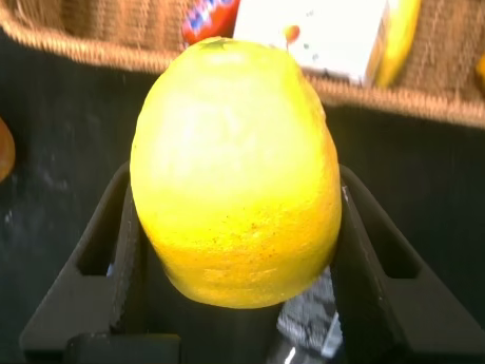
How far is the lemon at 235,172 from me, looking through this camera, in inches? 3.3 in
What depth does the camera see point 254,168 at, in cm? 8.3 cm
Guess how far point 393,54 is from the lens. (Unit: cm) 21.2 cm
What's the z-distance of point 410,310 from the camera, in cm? 8.2 cm
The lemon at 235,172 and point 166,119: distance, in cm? 2.3 cm
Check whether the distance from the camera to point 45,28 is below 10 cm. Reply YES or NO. NO
